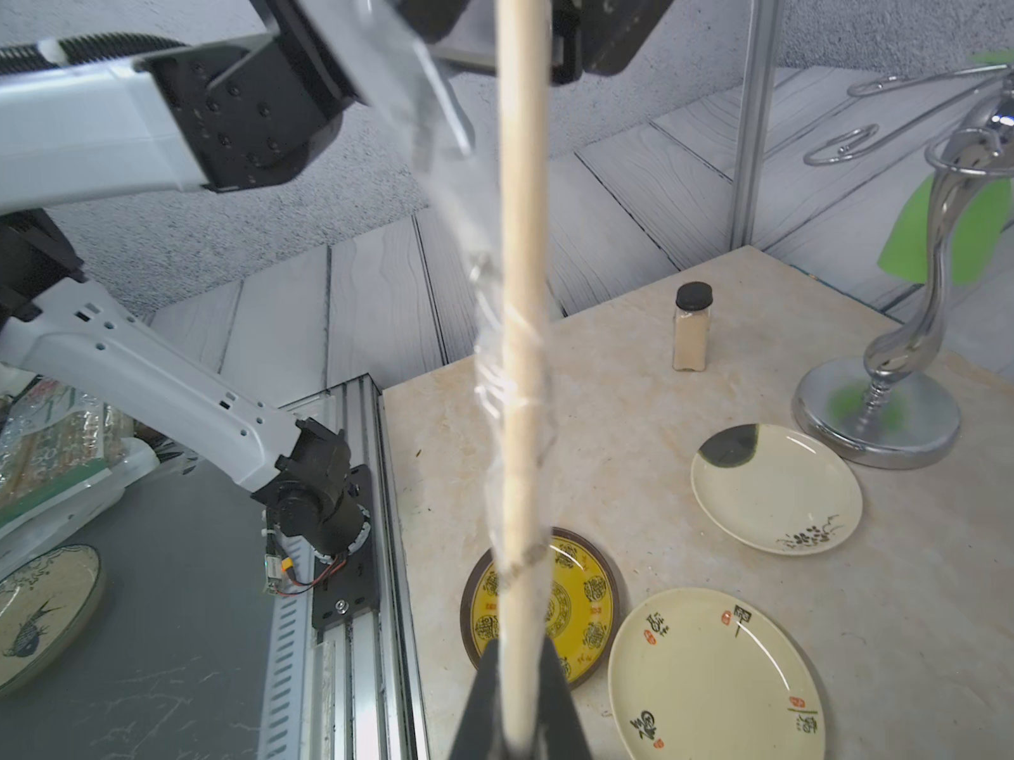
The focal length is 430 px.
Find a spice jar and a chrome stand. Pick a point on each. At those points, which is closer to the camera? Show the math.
Spice jar: at (692, 329), depth ≈ 54.0 cm
Chrome stand: at (876, 421), depth ≈ 44.7 cm
Depths: 44.7 < 54.0
Closer: chrome stand
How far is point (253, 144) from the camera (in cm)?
21.2
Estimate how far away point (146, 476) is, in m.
0.644
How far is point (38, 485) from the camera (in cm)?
54.4
